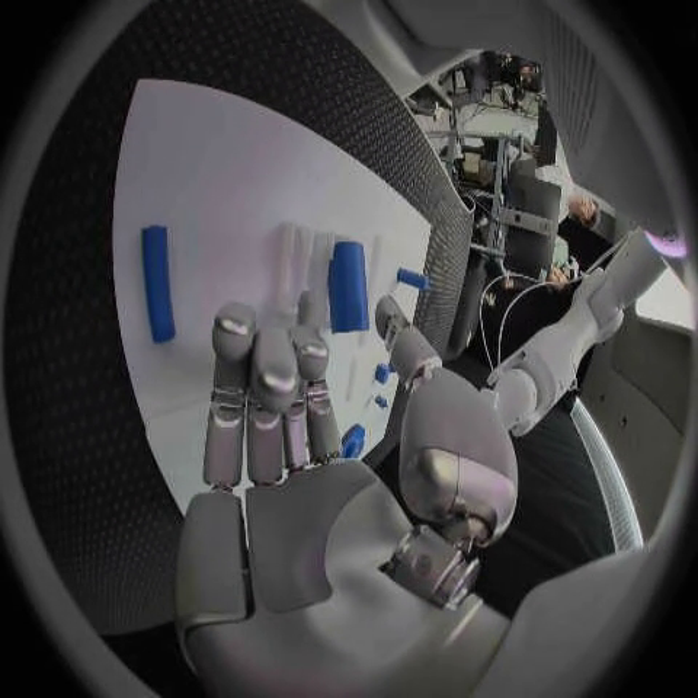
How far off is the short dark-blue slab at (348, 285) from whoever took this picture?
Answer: 5.9 inches
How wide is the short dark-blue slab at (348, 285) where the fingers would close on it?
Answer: 1.2 inches
